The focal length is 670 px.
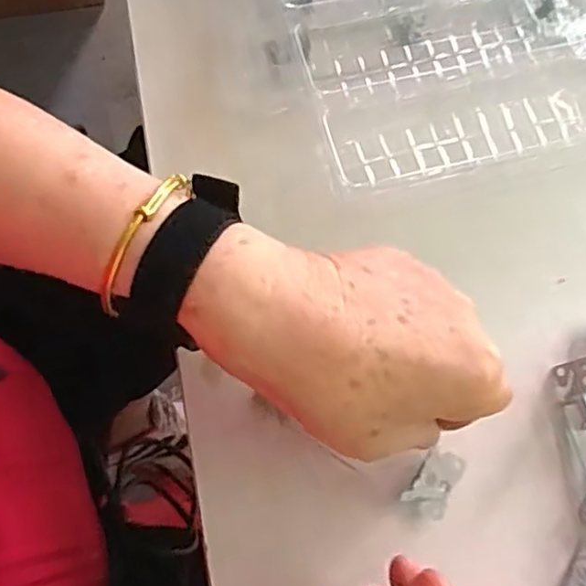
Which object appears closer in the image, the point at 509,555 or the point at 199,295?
the point at 199,295

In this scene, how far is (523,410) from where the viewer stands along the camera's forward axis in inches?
14.85

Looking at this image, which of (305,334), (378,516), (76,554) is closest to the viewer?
(305,334)

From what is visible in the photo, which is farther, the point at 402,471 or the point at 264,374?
the point at 402,471

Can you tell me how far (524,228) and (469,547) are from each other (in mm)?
173

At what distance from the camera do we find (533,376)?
1.252 feet

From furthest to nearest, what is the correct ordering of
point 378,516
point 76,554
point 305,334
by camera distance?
point 76,554 → point 378,516 → point 305,334

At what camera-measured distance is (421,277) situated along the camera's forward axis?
282 mm

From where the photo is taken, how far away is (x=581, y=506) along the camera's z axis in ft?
1.208

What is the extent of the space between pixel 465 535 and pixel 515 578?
0.030m

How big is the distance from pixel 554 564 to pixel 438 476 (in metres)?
0.069

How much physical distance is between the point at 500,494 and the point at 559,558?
3.9 cm

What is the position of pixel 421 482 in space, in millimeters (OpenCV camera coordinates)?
(63, 93, 355)

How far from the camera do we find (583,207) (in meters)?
0.407

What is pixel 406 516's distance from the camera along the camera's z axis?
352 mm

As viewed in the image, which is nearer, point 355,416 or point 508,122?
point 355,416

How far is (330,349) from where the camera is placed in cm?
24.7

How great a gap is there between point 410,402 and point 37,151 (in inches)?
6.90

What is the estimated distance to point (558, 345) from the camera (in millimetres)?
388

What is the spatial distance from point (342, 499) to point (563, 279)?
0.175 meters

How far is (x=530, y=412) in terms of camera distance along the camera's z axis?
377 millimetres

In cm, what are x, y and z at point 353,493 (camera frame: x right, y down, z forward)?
(2.9, 9.9, 35.4)

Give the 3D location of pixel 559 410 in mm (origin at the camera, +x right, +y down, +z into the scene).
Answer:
(139, 60, 379)
